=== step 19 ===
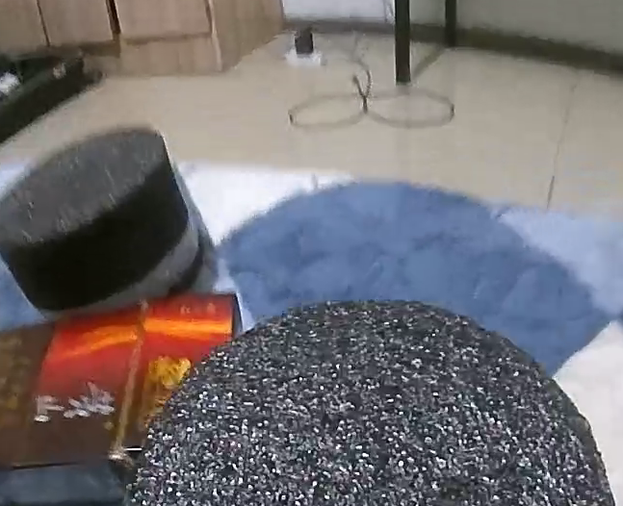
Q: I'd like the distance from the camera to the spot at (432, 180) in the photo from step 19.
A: 1.20 m, roughly.
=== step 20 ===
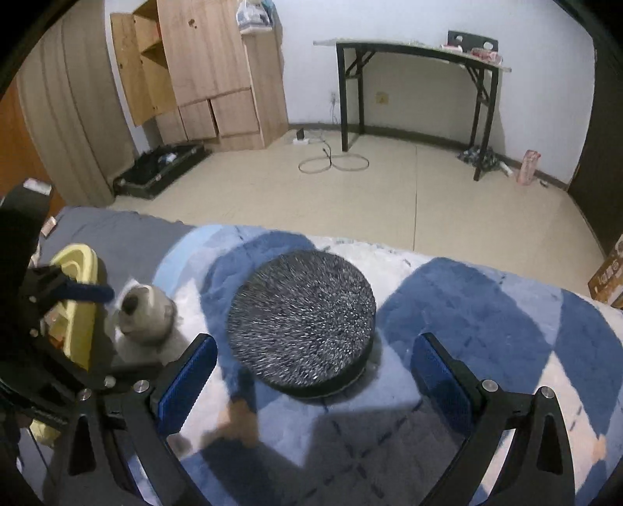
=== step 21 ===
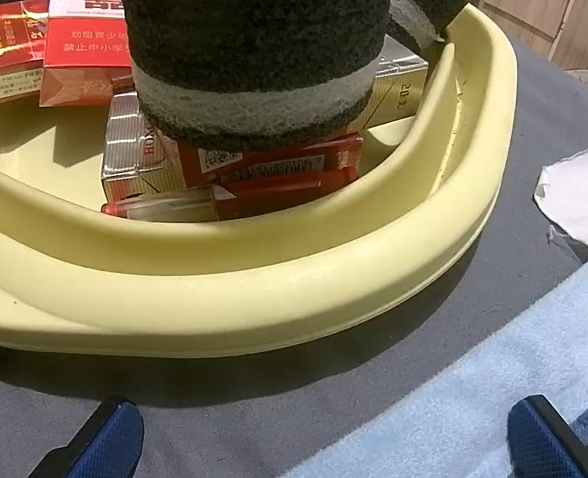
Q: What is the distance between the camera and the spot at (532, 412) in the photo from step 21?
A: Maybe 0.10 m.
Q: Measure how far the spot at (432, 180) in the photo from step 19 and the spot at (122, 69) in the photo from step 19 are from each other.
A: Roughly 1.19 m in a straight line.
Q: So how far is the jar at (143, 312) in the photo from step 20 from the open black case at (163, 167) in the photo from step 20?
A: My estimate is 1.53 m.
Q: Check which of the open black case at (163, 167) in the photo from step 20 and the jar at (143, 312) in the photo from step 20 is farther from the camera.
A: The open black case is farther.
